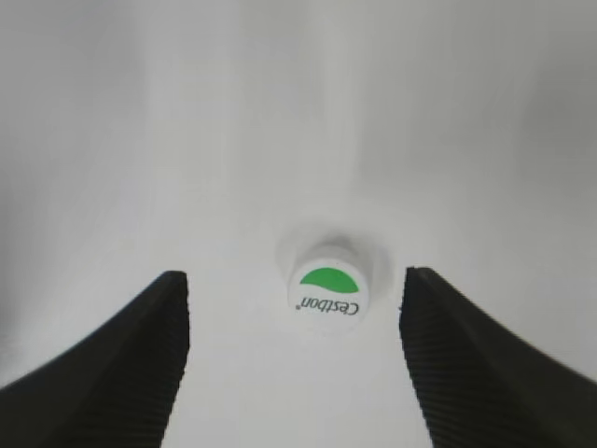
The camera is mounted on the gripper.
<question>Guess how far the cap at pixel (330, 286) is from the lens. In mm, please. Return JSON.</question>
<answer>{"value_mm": 164}</answer>
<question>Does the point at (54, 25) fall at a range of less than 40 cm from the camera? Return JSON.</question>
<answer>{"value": true}</answer>
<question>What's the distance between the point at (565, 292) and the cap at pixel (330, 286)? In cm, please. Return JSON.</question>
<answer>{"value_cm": 8.1}</answer>
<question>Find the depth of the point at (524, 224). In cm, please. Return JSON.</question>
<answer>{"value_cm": 15.6}</answer>
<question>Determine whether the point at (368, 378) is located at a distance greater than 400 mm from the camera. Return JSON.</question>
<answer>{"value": false}</answer>
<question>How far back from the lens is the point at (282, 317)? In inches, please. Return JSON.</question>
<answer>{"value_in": 7.0}</answer>
